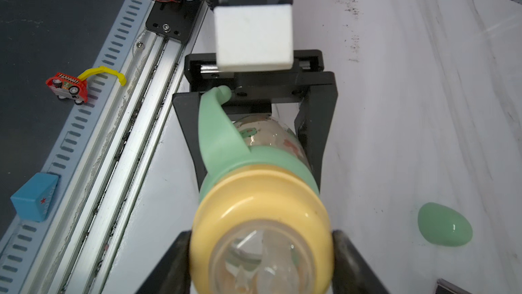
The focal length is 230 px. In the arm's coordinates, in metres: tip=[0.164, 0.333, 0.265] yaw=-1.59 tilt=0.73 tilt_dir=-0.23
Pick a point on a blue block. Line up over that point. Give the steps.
Blue block: at (32, 198)
Going straight down, the gripper lands at: (261, 247)
Error right in the image ~ -0.237 m
Error up in the image ~ 0.001 m
Image right, in the arm's axes = (cos(yaw), sin(yaw)) = (cos(-1.59), sin(-1.59)) = (-0.019, -1.000)
Image up, in the arm's axes = (-sin(yaw), cos(yaw)) = (1.000, -0.019)
Move = error right * image right + error up * image up = -0.237 * (-0.019, -1.000) + 0.001 * (1.000, -0.019) = (0.006, 0.237) m
New position = tip + move = (0.164, 0.333) + (0.006, 0.237) = (0.170, 0.570) m
Distance to move = sqrt(0.006**2 + 0.237**2) = 0.237 m
Lined up already (within 0.02 m)? 0.237 >= 0.02, so no
